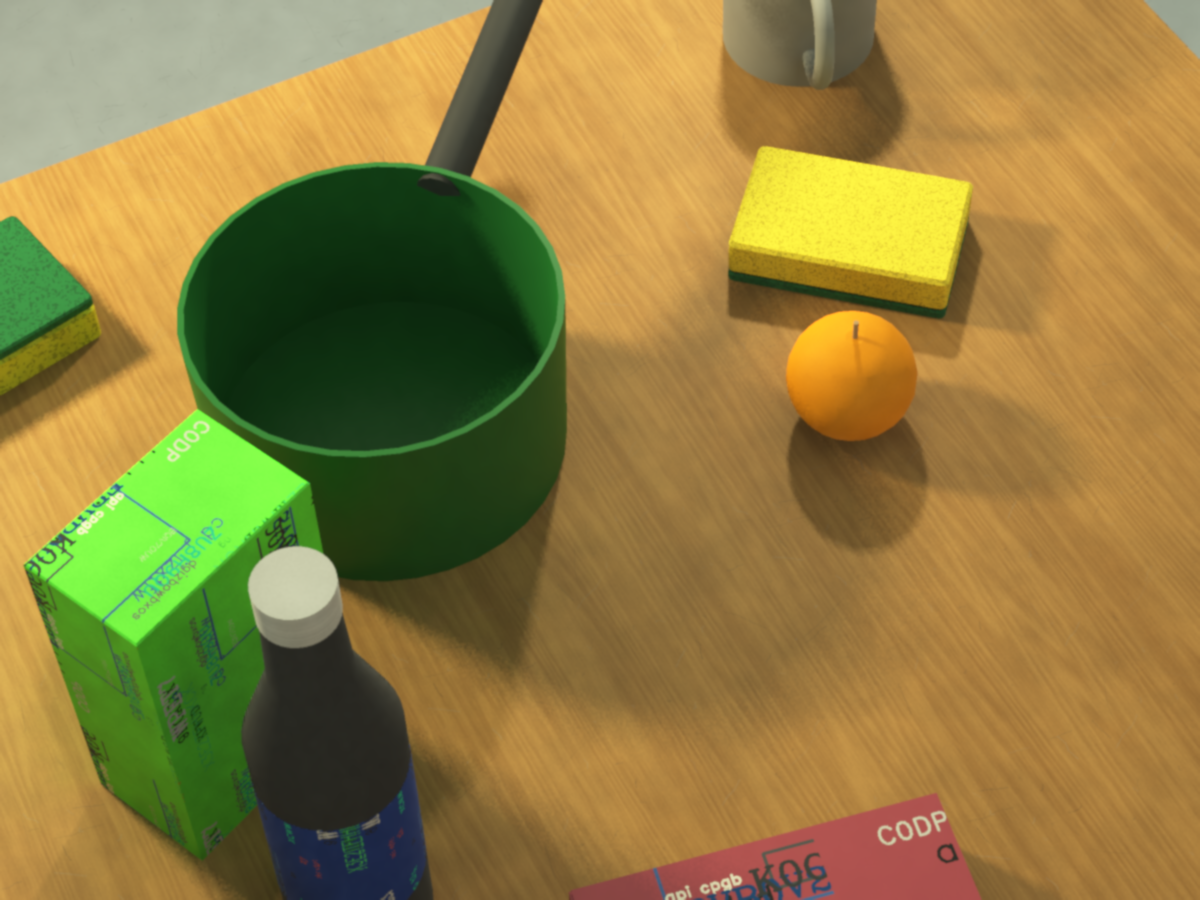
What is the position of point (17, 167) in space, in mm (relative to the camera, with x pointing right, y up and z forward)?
(-559, 271, 2436)

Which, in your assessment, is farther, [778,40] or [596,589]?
[778,40]

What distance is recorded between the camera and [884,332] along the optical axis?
114.6cm

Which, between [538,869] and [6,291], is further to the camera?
[6,291]

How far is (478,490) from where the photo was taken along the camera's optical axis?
110.1 centimetres

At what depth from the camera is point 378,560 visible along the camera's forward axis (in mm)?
1119

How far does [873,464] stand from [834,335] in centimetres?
6.6

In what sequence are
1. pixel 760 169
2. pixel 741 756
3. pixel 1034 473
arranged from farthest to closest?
pixel 760 169 > pixel 1034 473 > pixel 741 756

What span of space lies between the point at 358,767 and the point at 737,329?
1.271 ft

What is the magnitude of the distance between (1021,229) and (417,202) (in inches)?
11.94

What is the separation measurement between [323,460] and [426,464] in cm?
4.3

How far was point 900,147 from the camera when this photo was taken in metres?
1.289

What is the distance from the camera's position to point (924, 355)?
1.205 m

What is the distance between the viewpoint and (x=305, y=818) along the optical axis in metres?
0.920

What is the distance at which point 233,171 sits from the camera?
1.290 meters

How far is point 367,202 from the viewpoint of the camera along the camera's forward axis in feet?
3.855

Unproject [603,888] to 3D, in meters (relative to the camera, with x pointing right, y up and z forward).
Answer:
(0.001, -0.174, 1.005)
